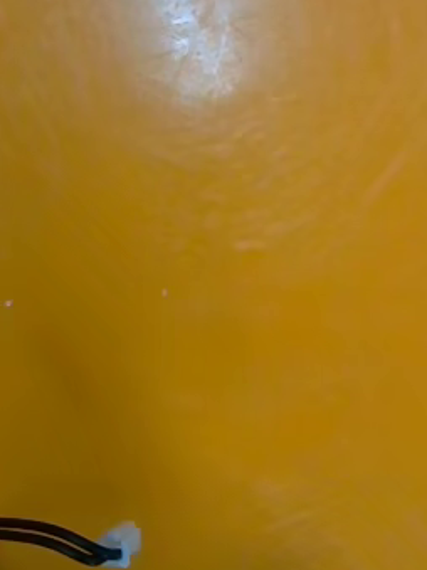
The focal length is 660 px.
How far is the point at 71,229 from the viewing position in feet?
0.413

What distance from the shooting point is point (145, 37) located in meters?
0.123

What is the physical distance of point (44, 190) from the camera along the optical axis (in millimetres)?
124

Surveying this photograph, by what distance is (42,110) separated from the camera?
0.122 metres

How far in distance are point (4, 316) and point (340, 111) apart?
0.075 metres

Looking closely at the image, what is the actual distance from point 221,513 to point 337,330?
4.6 centimetres

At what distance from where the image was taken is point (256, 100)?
12.7 cm

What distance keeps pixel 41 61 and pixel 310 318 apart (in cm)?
7.0

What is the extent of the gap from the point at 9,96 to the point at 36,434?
64 millimetres

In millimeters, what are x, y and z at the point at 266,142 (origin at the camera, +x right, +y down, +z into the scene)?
(10, -27, 129)

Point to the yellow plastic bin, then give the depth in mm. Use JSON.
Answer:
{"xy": [315, 251], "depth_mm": 133}

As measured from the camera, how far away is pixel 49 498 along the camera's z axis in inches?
5.22

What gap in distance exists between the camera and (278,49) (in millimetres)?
127

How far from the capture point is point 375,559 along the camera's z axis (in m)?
0.146

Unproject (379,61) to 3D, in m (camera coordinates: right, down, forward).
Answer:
(0.031, -0.042, 0.130)
